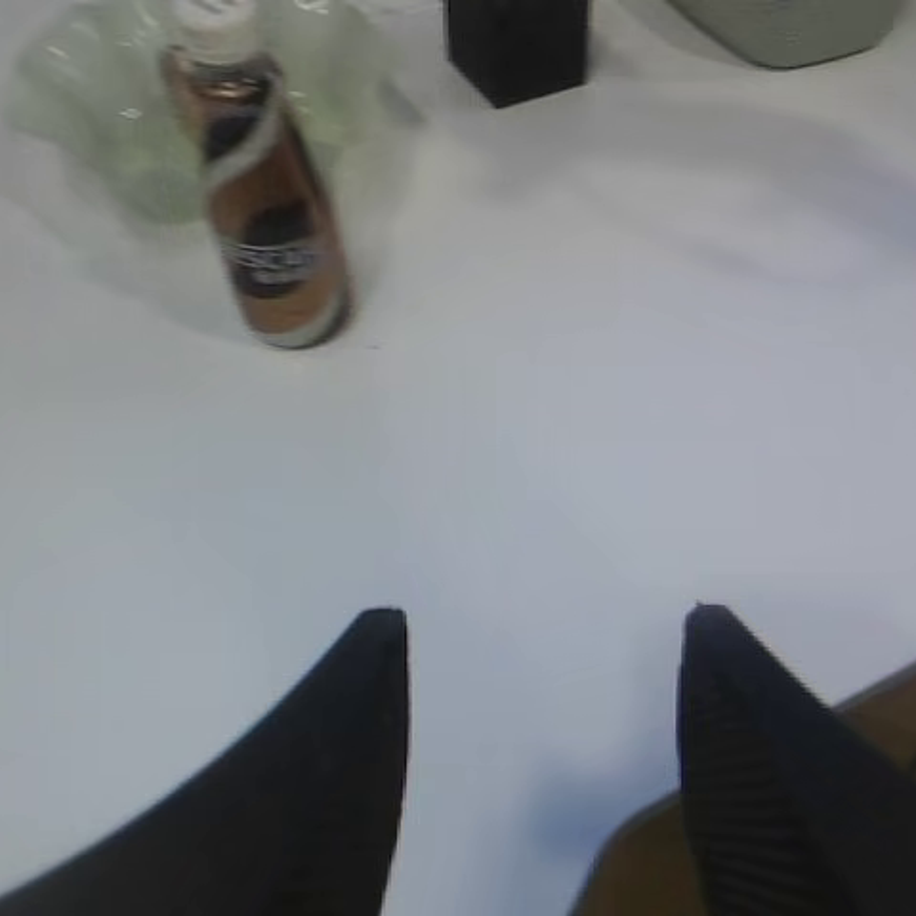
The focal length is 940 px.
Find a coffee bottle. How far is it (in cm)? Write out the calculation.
Position in the image: (270, 210)
Opposite edges: (204, 186), (307, 151)
Span in the image = √((307 - 204)² + (186 - 151)²) = 109 px
Real span ≈ 4.7 cm
Distance from the camera = focal length × real span / span in the image = 940 × 4.7 / 109 = 40.5 cm
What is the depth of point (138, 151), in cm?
57.2
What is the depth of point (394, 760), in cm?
10.7
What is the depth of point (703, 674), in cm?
10.6
